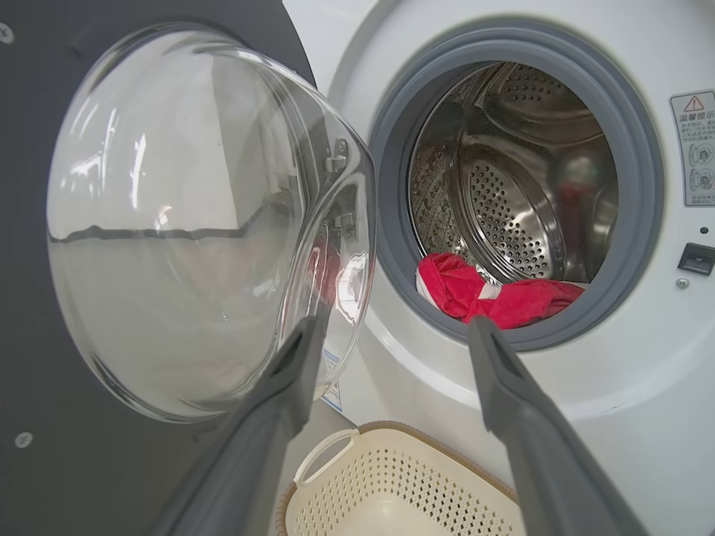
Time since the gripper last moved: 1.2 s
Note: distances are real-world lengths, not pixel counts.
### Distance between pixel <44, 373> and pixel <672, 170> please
Approx. 40.4 cm.

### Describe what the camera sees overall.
A front-loading washing machine stands with its round glass door swung open, showing a metal drum with some fabric at the bottom. A plastic laundry basket sits below, and two dark gripper fingers reach in from the lower edge of the photo.

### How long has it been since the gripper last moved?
1.2 s

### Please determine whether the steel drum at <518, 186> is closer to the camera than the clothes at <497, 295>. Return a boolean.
False

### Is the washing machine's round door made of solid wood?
No, it is clear and see-through.

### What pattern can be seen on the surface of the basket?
Rows of small holes.

